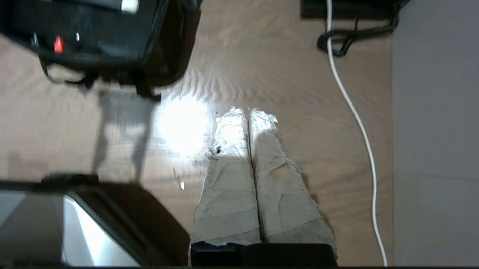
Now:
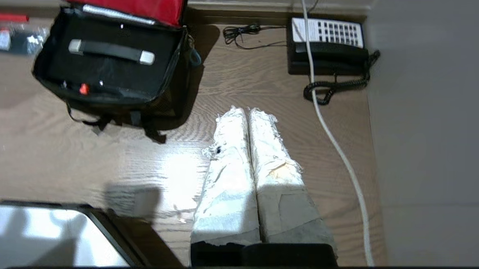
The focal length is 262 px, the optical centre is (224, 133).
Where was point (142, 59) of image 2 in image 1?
[124, 7]
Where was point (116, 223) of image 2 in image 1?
[110, 200]
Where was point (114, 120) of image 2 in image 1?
[102, 76]
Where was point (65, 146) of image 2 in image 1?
[50, 109]
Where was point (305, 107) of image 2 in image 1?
[318, 60]
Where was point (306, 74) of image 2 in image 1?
[322, 19]
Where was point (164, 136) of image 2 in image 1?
[159, 96]
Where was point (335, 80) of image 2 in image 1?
[355, 27]
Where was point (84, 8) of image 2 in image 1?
out of view
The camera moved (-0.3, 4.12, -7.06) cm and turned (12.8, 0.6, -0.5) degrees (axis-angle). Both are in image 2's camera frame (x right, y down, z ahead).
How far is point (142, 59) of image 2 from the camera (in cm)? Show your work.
In image 1: (124, 7)
Lens distortion: small
Without the rotation = (124, 7) rotated by (-12.8, -0.6, 0.5) degrees = (129, 72)
Shift in x = 129 − 142 = -13 px
Pixels from centre = 129 − 224 = -95 px
Depth = (focal length × move right − pixels from centre × move ahead) ÷ shift = (262 × (-0.3) − (-95) × (-7.06)) ÷ (-13) = (-78.6 − 670.7) ÷ (-13) = -749.3 ÷ (-13) = 57.6 cm
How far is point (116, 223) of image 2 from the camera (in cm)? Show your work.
In image 1: (110, 200)
Lens distortion: small
Without the rotation = (110, 200) rotated by (-12.8, -0.6, 0.5) degrees = (96, 267)
Shift in y = 267 − 223 = 44 px
Pixels from centre = 267 − 133 = 134 px
Depth = (focal length × move down − pixels from centre × move ahead) ÷ shift = (262 × 4.12 − 134 × (-7.06)) ÷ 44 = (1079.44 − (-946.04)) ÷ 44 = 2025.48 ÷ 44 = 46.0 cm
